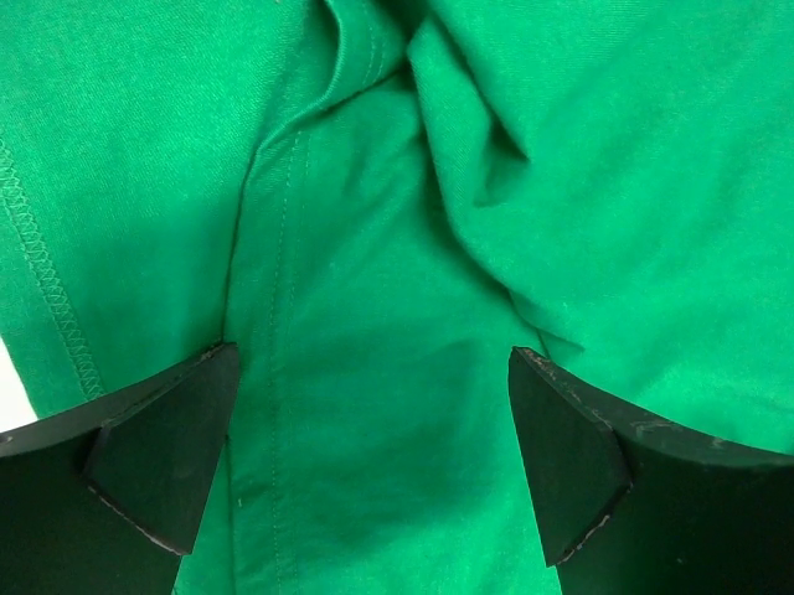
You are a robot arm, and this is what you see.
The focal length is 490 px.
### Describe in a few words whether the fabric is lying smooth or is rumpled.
Rumpled, with folds

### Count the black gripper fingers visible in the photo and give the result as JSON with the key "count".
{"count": 2}

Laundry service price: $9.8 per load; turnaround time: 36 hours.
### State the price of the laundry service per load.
The laundry service costs $9.8 per load.

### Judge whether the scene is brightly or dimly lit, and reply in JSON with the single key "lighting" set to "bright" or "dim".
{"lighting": "bright"}

